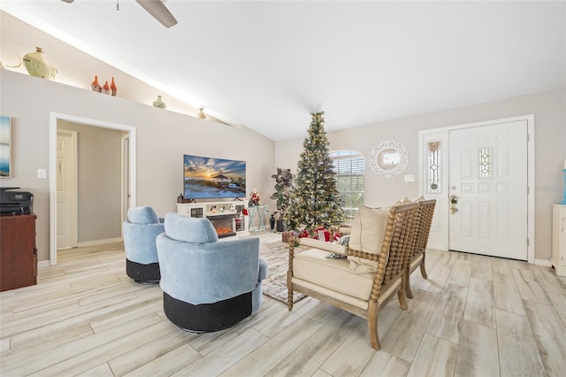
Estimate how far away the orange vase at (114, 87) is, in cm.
407.8
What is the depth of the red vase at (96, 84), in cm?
389.2
